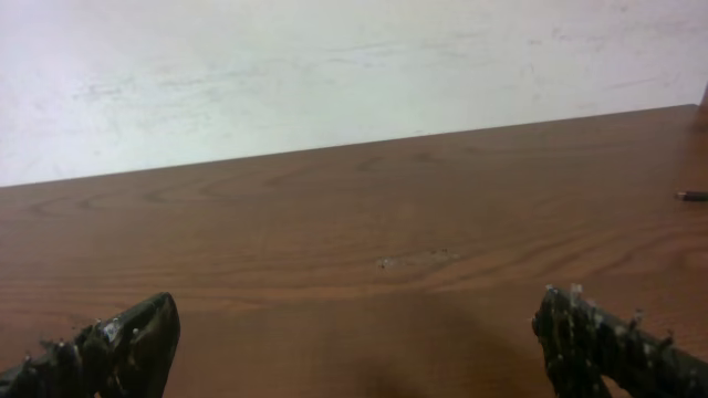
distance camera to the spot at pixel column 534, row 279: 307 millimetres.
distance between the spot at pixel column 99, row 33 and the spot at pixel column 551, row 121: 713 millimetres.
the spot at pixel column 682, row 119 observed depth: 525 millimetres.
the spot at pixel column 273, row 175 → the spot at pixel column 388, row 285 length: 289 millimetres.
the spot at pixel column 99, row 33 distance from lens: 529 millimetres.
the spot at pixel column 613, row 196 range from camera: 389 millimetres.
